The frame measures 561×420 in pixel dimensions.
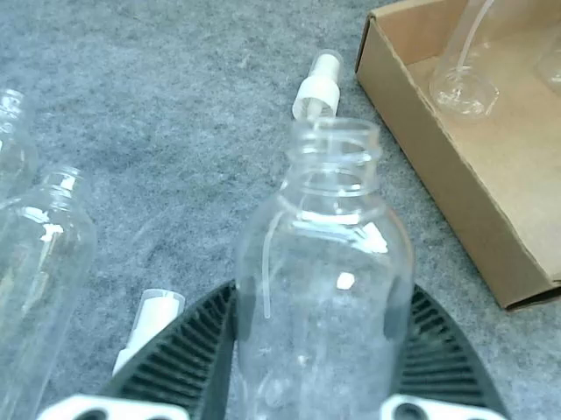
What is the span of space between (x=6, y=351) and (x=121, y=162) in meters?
0.097

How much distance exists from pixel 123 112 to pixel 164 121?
2.4cm

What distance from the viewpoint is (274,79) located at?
23.2 centimetres

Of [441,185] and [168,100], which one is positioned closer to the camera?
[441,185]

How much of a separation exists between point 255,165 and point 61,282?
10.3 centimetres

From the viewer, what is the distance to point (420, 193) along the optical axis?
20.0cm

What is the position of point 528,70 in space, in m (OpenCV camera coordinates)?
(0.142, -0.084, 0.237)

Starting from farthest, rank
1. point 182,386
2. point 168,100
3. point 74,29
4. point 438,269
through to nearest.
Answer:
1. point 74,29
2. point 168,100
3. point 438,269
4. point 182,386

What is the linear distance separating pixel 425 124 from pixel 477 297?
0.081 m

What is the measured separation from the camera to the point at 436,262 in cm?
18.4

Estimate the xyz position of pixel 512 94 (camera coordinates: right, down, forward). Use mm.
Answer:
(128, -67, 229)

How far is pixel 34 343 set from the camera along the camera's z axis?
0.162m

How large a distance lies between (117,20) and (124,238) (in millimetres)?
151

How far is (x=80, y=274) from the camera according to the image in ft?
0.578

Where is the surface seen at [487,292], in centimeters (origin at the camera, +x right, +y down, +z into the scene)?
(8.9, 3.7, 17.9)

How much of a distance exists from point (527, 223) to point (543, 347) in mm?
58

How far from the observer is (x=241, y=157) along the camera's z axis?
0.678 feet

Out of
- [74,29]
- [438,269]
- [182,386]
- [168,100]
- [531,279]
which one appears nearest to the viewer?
[182,386]

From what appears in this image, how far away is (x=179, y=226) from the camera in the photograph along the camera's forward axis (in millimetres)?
188

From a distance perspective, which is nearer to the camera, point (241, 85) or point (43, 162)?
point (43, 162)

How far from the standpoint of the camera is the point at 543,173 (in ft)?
0.675

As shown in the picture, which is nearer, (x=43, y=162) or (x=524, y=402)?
(x=524, y=402)

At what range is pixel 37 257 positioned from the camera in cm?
15.7
